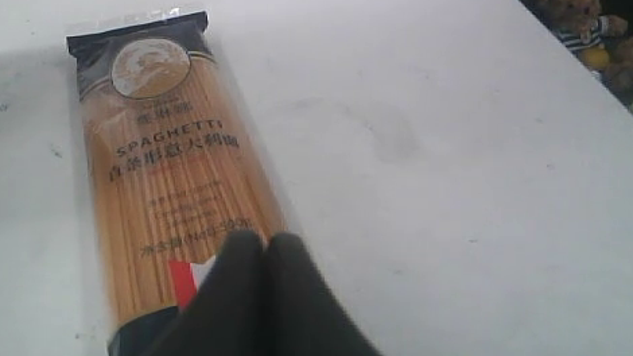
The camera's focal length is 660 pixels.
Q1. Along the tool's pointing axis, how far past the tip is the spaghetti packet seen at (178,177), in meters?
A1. 0.201 m

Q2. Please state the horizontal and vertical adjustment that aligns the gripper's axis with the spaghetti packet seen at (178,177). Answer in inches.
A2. 1.6 in to the left; 3.1 in down

